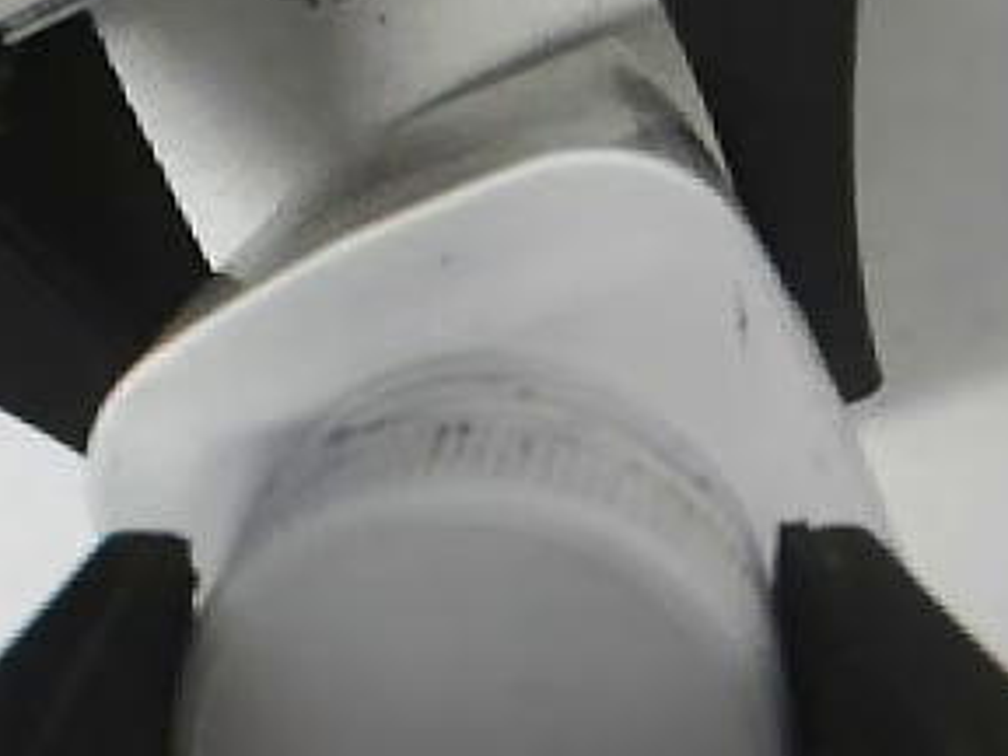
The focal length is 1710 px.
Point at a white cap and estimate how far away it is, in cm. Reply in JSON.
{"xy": [484, 712], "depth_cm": 9.9}
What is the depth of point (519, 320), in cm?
12.3
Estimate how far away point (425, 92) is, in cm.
22.3
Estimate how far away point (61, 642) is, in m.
0.099
